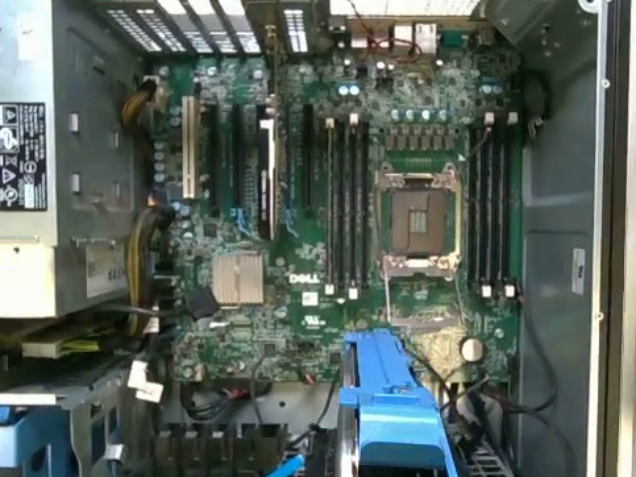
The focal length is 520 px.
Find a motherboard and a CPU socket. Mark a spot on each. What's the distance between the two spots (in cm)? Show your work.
Motherboard: pixel (341, 186), depth ≈ 45.1 cm
CPU socket: pixel (420, 203), depth ≈ 45.6 cm
Offset across the image ≈ 7.1 cm
Depth offset = 45.6 - 45.1 = 0.5 cm
Total distance = √(offset across the image² + depth offset²) = √(7.1² + 0.5²) = 7.1 cm
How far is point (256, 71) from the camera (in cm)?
45.0
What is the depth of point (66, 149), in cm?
32.2
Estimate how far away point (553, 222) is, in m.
0.39
